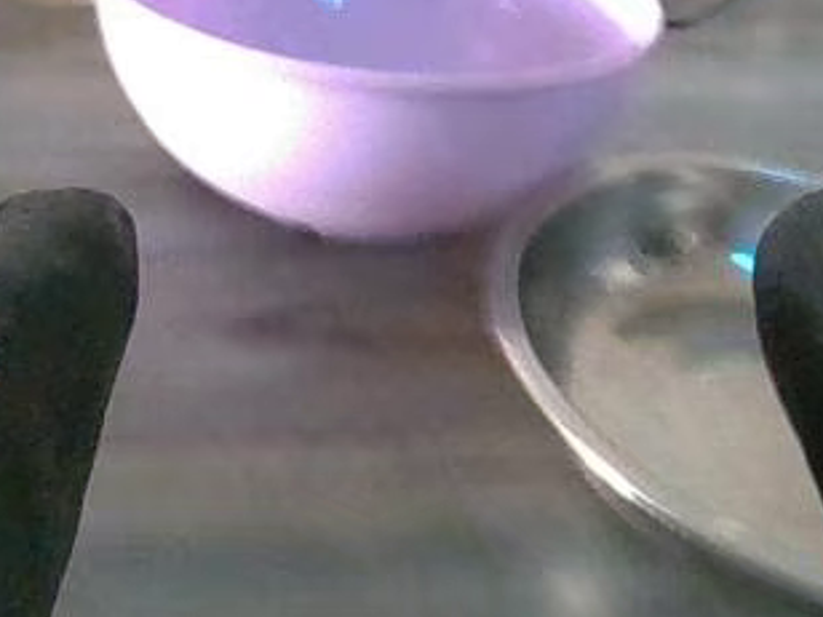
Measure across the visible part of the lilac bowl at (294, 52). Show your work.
Real size ~ 11.6 cm
Endpoints: (101, 26), (625, 97)
Size in the image = sqrt((625 - 101)**2 + (97 - 26)**2) = 529 px
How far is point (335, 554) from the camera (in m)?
0.189
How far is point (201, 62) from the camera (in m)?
0.217
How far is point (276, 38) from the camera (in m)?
0.303
